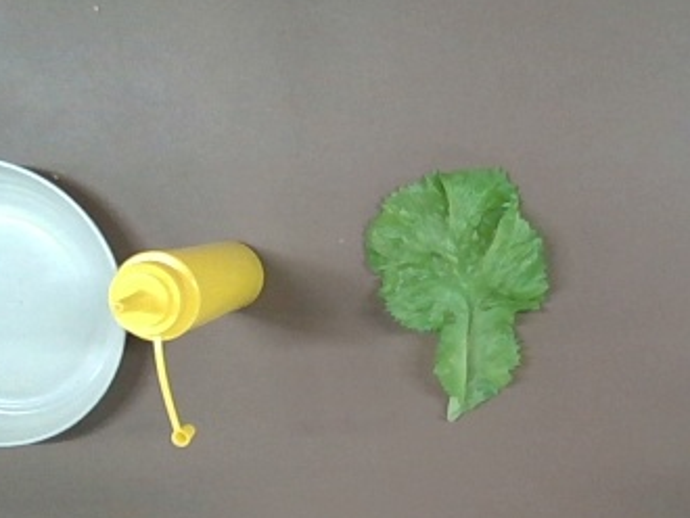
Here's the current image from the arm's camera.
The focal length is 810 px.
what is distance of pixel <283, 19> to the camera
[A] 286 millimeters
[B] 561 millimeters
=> [B]
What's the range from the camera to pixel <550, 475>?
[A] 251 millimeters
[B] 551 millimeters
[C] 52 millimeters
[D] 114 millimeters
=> [B]
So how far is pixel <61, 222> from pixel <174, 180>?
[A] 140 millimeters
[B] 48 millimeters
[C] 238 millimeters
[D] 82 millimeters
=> [D]
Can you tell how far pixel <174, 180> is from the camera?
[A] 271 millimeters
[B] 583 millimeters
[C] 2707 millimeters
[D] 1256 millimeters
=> [B]
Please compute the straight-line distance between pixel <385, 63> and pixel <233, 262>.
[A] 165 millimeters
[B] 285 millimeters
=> [A]
